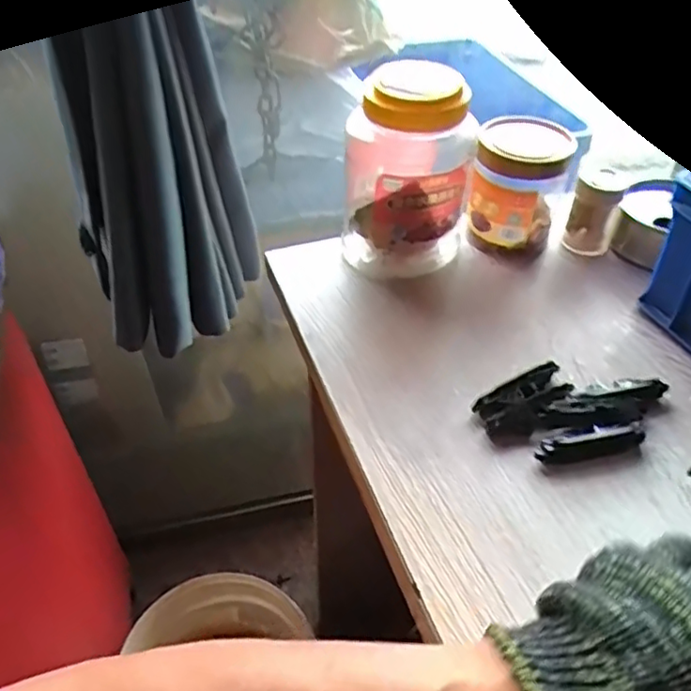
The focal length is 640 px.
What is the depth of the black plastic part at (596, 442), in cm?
45.0
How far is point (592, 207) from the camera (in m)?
0.599
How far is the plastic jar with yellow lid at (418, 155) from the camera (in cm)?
57.5
